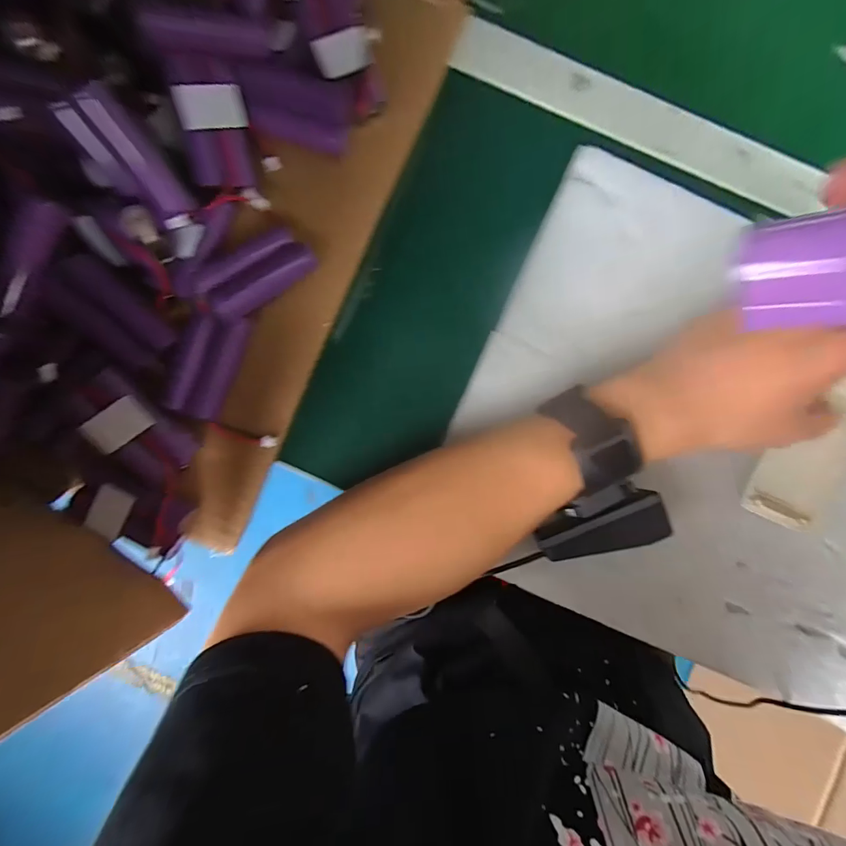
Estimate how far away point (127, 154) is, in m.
0.198
